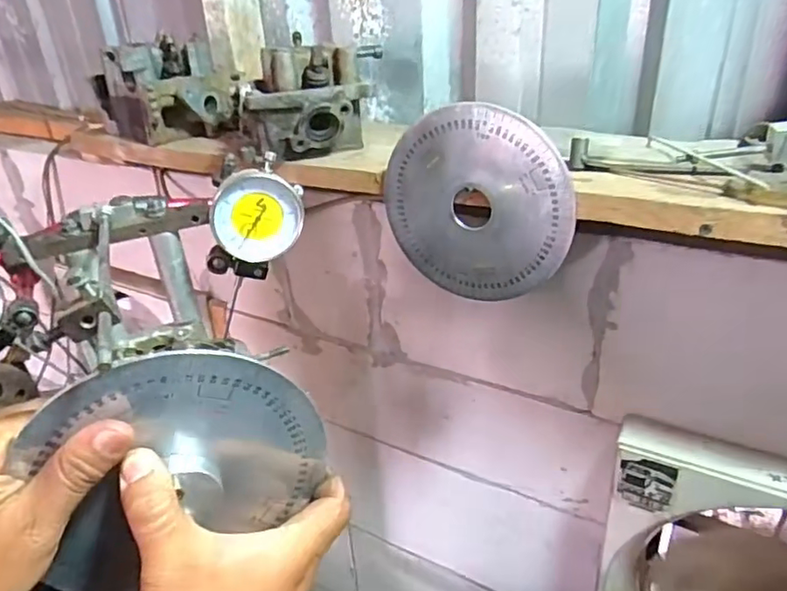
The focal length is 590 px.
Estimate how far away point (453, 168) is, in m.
0.479
